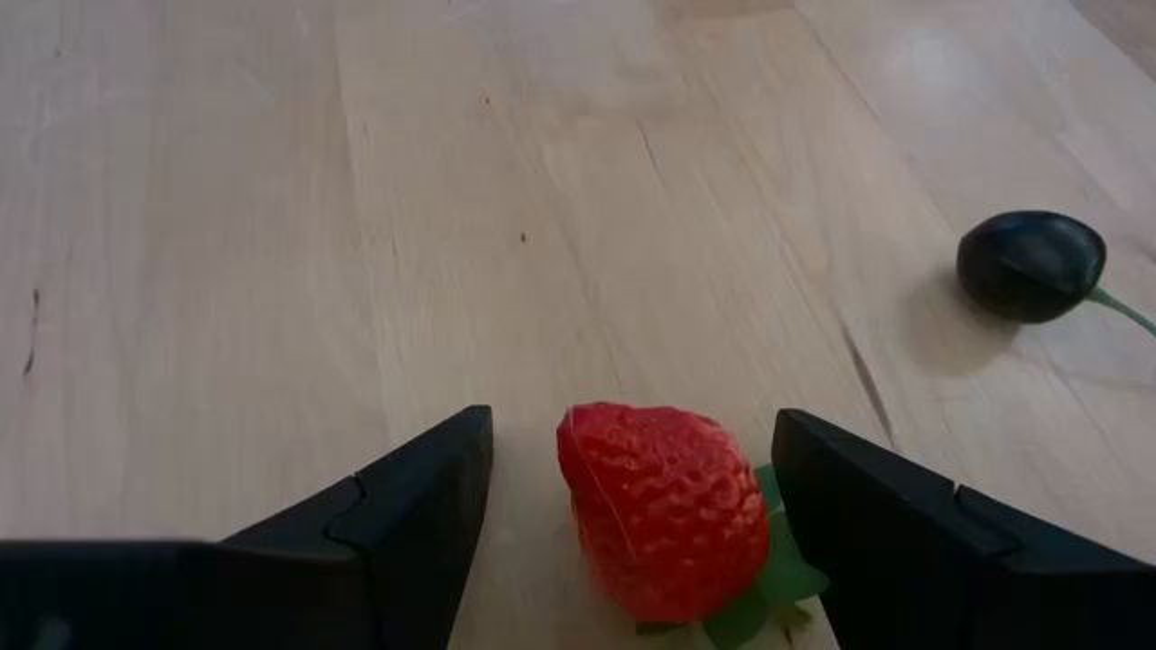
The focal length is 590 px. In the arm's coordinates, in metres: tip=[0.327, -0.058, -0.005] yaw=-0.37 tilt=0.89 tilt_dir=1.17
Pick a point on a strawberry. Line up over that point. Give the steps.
Strawberry: pixel (660, 506)
Where the gripper would land: (637, 432)
Gap right in the image ≈ 0.001 m
Gap up in the image ≈ -0.018 m
Image right, in the arm's axes = (cos(yaw), sin(yaw)) = (cos(-0.37), sin(-0.37)) = (0.932, -0.362)
Image up, in the arm's axes = (-sin(yaw), cos(yaw)) = (0.362, 0.932)
Move = gap right * image right + gap up * image up = 0.001 * (0.932, -0.362) + (-0.018) * (0.362, 0.932) = (-0.006, -0.017) m
New position = tip + move = (0.327, -0.058) + (-0.006, -0.017) = (0.321, -0.075) m
Length of the move = sqrt((-0.006)^2 + (-0.017)^2) = 0.018 m
Lined up already (within 0.02 m)? 0.018 < 0.02, so yes
